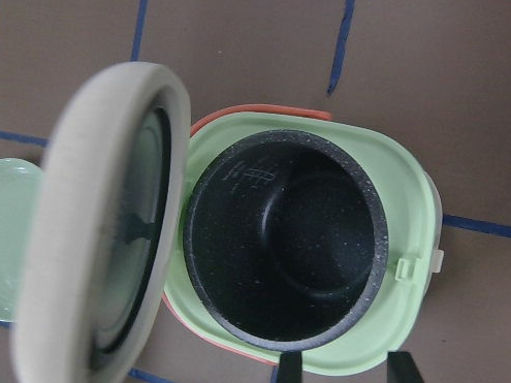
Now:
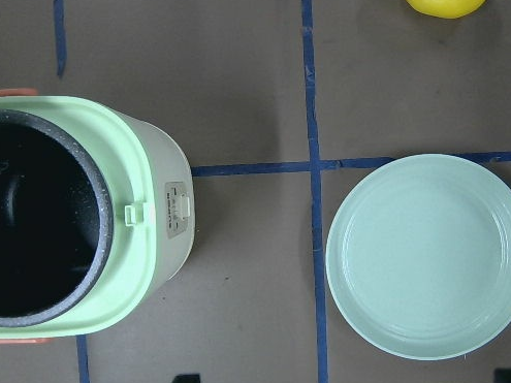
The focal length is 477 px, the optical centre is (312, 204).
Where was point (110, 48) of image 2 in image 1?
[386, 73]
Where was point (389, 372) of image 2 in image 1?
out of view
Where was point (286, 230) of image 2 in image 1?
out of view
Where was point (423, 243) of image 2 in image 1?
out of view
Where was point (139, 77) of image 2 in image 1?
[407, 108]
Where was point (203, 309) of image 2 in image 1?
hidden
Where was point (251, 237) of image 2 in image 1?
[483, 305]
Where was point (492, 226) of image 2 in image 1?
out of view
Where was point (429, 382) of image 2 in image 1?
out of view
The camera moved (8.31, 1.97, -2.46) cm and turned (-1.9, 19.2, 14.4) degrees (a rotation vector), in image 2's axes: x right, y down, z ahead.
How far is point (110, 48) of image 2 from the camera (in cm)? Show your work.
Match in image 1: (386, 73)
Lens distortion: small
Without the rotation = (386, 73) rotated by (1.9, -19.2, -14.4) degrees = (188, 59)
Shift in x = 188 - 110 = 78 px
Pixels from centre = 188 - 312 = -124 px
Depth = (focal length * move right - pixels from centre * move ahead) / shift = (477 * 8.31 - (-124) * (-2.46)) / 78 = (3963.87 - 305.04) / 78 = 3658.83 / 78 = 46.9 cm
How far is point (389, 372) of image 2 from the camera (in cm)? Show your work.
Match in image 1: out of view, so can't triangulate
Depth: about 49.9 cm
